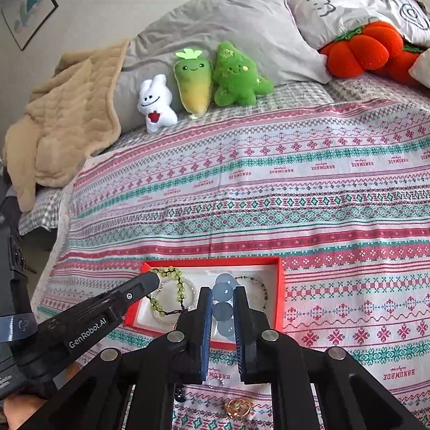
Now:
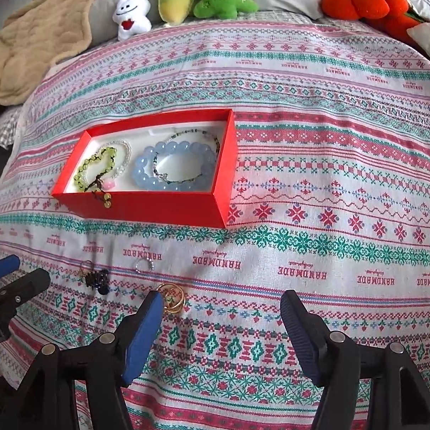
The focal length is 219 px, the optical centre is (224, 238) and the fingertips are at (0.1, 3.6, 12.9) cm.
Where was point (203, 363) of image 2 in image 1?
out of view
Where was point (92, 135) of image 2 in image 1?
[151, 265]
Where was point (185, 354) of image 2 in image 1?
out of view
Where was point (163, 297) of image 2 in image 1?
[233, 405]
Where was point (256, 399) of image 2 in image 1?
out of view
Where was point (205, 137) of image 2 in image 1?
[259, 283]
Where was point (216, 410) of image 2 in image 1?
out of view
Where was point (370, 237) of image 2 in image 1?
[396, 341]
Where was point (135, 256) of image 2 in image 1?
[207, 375]
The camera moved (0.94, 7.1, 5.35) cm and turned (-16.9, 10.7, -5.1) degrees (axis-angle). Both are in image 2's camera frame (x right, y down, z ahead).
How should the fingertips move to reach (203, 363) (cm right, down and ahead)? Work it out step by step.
In image 1: out of view, so can't triangulate
Depth by eye ≈ 14.7 cm
Right of the camera ≈ -1.5 cm
Down from the camera ≈ 9.6 cm
Offset = (right, down, depth) − fingertips = (-1.5, 9.6, 14.7) − (0.1, 3.6, 12.9) = (-1.6, 6.0, 1.8) cm
Would the fingertips close on that exact spot? no
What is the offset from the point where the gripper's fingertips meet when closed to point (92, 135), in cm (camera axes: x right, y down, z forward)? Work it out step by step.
In image 1: (151, 265)
Lens distortion: too large to triangulate
Depth by eye ≈ 21.0 cm
Right of the camera ≈ -16.1 cm
Down from the camera ≈ -12.5 cm
Offset = (right, down, depth) − fingertips = (-16.1, -12.5, 21.0) − (0.1, 3.6, 12.9) = (-16.2, -16.1, 8.1) cm
Would the fingertips close on that exact spot? no
